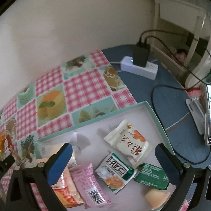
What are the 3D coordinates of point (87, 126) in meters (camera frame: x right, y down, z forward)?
(-0.039, 0.044, 0.215)

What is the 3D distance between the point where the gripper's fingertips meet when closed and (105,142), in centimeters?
8.1

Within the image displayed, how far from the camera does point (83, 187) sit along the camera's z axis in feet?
0.412

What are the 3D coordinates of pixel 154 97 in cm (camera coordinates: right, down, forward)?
(12.8, -2.4, 24.0)

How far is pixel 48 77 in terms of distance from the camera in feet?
1.060

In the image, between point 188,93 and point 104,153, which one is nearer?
point 104,153

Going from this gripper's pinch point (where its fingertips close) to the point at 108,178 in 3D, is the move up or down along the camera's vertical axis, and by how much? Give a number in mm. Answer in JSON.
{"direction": "down", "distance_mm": 77}

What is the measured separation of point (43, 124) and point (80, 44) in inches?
12.41

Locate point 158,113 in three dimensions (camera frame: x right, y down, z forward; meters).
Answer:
(0.128, 0.019, 0.216)

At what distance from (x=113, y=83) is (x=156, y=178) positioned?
253 millimetres

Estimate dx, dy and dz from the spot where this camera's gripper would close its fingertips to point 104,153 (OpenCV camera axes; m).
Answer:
(-0.014, 0.049, 0.063)

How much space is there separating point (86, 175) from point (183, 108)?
28.2cm

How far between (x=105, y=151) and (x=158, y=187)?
0.130 meters

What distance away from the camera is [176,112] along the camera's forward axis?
0.689 feet

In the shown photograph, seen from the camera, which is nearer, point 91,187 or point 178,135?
point 91,187

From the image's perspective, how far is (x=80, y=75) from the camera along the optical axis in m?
0.309

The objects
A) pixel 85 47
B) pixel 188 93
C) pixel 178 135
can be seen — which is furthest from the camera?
pixel 85 47

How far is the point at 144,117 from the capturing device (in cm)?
21.2

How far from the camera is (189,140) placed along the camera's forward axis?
0.167m

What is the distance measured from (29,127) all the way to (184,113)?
45.9cm

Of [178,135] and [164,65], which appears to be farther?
[164,65]

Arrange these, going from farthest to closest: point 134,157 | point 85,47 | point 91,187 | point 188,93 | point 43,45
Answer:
point 85,47 > point 43,45 > point 188,93 > point 134,157 > point 91,187

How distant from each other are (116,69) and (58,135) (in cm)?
25.4

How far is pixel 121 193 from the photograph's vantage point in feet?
0.456

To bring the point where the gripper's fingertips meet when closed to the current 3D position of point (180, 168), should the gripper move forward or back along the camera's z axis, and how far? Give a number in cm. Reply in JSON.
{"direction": "back", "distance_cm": 7.7}

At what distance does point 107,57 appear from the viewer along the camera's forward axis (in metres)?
0.341

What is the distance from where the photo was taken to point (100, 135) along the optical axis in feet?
0.685
